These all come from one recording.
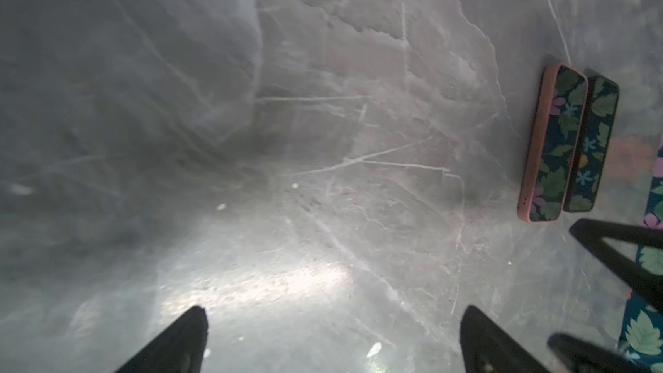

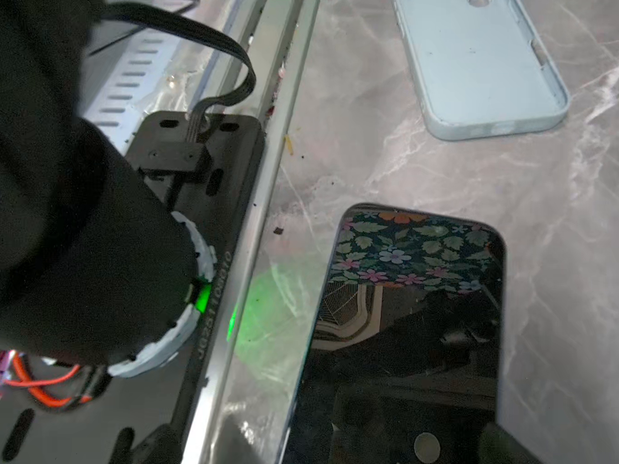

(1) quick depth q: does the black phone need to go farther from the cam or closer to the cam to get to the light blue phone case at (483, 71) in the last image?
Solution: farther
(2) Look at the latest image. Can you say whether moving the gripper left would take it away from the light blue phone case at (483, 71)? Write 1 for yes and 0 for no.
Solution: 1
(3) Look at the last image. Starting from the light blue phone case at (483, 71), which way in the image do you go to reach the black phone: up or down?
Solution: down
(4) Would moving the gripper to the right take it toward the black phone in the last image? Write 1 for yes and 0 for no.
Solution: 1
